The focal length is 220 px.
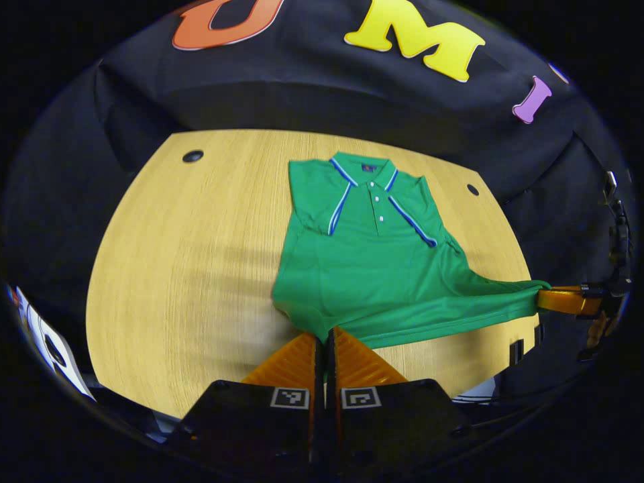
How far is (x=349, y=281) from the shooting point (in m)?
0.32

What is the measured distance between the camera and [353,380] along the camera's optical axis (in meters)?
0.08

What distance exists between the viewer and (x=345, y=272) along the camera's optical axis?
332 millimetres

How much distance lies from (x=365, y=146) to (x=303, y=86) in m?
0.27

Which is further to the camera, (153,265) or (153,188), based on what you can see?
(153,188)

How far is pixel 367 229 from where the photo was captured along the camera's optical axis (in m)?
0.40

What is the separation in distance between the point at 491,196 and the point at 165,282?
36.42 inches

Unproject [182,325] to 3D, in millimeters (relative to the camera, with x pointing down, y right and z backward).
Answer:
(135, -204, -240)

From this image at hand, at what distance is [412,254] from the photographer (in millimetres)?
376

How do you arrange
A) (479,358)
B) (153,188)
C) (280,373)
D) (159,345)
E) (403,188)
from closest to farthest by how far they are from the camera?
(280,373) → (159,345) → (479,358) → (153,188) → (403,188)

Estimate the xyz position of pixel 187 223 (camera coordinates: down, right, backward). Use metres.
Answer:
(-0.039, -0.244, -0.334)

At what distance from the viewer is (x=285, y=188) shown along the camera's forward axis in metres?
0.42

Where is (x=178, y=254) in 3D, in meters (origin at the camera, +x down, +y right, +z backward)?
(0.023, -0.236, -0.297)

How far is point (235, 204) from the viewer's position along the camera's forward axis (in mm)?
377

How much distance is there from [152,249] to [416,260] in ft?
1.57

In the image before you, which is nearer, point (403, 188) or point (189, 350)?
point (189, 350)

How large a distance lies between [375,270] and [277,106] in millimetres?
506

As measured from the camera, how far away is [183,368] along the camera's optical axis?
0.672ft

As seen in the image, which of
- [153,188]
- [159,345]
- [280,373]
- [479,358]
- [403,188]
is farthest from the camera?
[403,188]

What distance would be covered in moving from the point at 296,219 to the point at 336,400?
33.2 centimetres

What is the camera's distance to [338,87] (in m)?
0.39

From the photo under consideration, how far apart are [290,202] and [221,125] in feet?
1.24

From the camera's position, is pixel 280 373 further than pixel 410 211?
No
